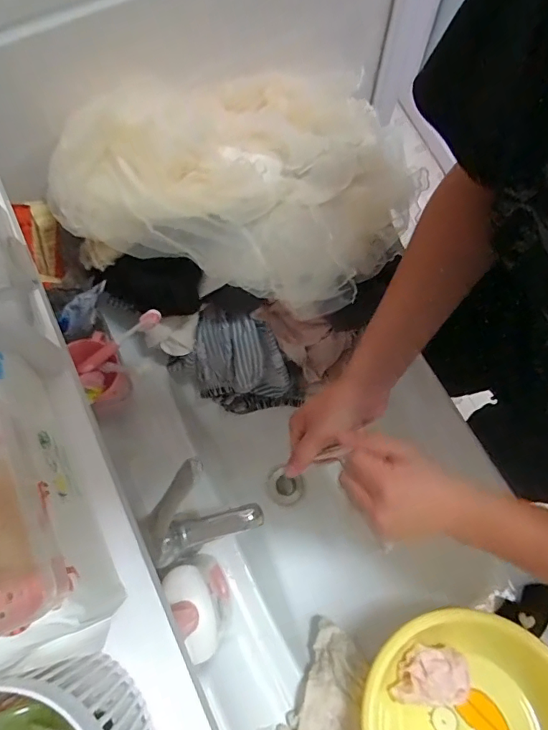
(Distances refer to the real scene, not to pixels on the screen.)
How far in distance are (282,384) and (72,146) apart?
1.318ft

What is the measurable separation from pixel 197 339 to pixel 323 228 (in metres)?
0.24

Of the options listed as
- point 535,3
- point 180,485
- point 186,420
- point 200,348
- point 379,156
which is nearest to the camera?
point 535,3

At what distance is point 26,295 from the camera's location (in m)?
0.33

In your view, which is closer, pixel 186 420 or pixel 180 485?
pixel 180 485

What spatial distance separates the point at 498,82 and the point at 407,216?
22.0cm

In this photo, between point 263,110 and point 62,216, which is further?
point 263,110

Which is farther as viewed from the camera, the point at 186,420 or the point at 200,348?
the point at 186,420

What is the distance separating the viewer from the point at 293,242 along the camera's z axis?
0.53 meters

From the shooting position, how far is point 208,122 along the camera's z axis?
1.739 feet

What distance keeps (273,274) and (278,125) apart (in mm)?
187

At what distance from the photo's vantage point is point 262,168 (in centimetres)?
49.2

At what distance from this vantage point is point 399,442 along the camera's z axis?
427 millimetres

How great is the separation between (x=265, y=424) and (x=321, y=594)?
0.28m

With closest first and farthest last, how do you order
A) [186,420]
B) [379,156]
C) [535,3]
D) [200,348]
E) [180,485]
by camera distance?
[535,3] → [180,485] → [379,156] → [200,348] → [186,420]

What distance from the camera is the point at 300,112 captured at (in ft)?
1.86

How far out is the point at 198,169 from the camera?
18.73 inches

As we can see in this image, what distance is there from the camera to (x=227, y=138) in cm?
51.6

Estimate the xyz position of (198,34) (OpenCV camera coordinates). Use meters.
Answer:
(-0.080, -0.348, 0.486)

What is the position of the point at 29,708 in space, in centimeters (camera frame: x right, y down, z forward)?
(-9.8, 13.8, 18.5)

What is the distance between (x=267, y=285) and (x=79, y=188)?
0.22m

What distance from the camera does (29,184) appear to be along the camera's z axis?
1.721 ft

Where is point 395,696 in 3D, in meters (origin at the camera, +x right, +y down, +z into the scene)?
(0.139, 0.381, 0.529)
